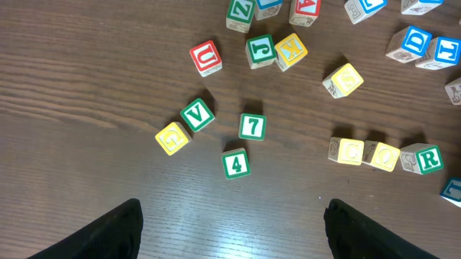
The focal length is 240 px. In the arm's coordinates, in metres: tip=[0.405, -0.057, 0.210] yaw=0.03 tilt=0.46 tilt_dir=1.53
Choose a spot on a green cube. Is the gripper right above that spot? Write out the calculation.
Green cube: at (197, 115)
Where the gripper would land: (225, 158)
Gap right in the image ≈ -0.033 m
Gap up in the image ≈ 0.051 m
Image right, in the arm's axes = (cos(yaw), sin(yaw)) = (cos(0.03), sin(0.03)) = (1.000, 0.030)
Image up, in the arm's axes = (-sin(yaw), cos(yaw)) = (-0.030, 1.000)
Move = gap right * image right + gap up * image up = -0.033 * (1.000, 0.030) + 0.051 * (-0.030, 1.000) = (-0.035, 0.050) m
New position = tip + move = (0.405, -0.057) + (-0.035, 0.050) = (0.370, -0.007) m
Distance to move = sqrt((-0.035)^2 + 0.050^2) = 0.061 m
Lined up (within 0.02 m)? 0.061 >= 0.02, so no
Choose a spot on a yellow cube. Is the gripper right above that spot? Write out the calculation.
Yellow cube: at (173, 137)
Where the gripper would land: (225, 158)
Gap right in the image ≈ -0.062 m
Gap up in the image ≈ 0.024 m
Image right, in the arm's axes = (cos(yaw), sin(yaw)) = (cos(0.03), sin(0.03)) = (1.000, 0.030)
Image up, in the arm's axes = (-sin(yaw), cos(yaw)) = (-0.030, 1.000)
Move = gap right * image right + gap up * image up = -0.062 * (1.000, 0.030) + 0.024 * (-0.030, 1.000) = (-0.063, 0.022) m
New position = tip + move = (0.405, -0.057) + (-0.063, 0.022) = (0.342, -0.035) m
Distance to move = sqrt((-0.063)^2 + 0.022^2) = 0.067 m
Lined up (within 0.02 m)? 0.067 >= 0.02, so no
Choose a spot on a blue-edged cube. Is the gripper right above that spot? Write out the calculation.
Blue-edged cube: at (407, 47)
Where the gripper would land: (225, 158)
Gap right in the image ≈ 0.218 m
Gap up in the image ≈ 0.136 m
Image right, in the arm's axes = (cos(yaw), sin(yaw)) = (cos(0.03), sin(0.03)) = (1.000, 0.030)
Image up, in the arm's axes = (-sin(yaw), cos(yaw)) = (-0.030, 1.000)
Move = gap right * image right + gap up * image up = 0.218 * (1.000, 0.030) + 0.136 * (-0.030, 1.000) = (0.214, 0.143) m
New position = tip + move = (0.405, -0.057) + (0.214, 0.143) = (0.619, 0.086) m
Distance to move = sqrt(0.214^2 + 0.143^2) = 0.257 m
Lined up (within 0.02 m)? 0.257 >= 0.02, so no
